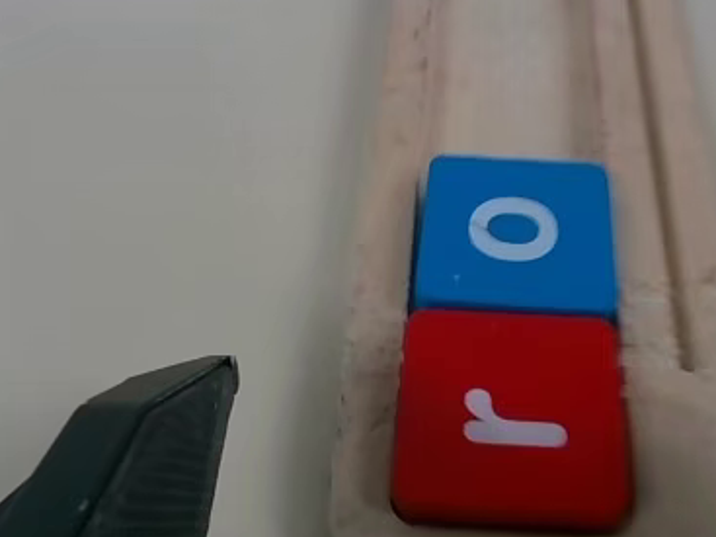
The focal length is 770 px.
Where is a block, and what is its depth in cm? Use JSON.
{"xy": [512, 420], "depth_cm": 10.5}
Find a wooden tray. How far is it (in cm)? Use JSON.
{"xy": [537, 43], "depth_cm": 16.0}
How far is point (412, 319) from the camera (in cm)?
11.4
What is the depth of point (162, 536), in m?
0.075
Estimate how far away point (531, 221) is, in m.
0.122
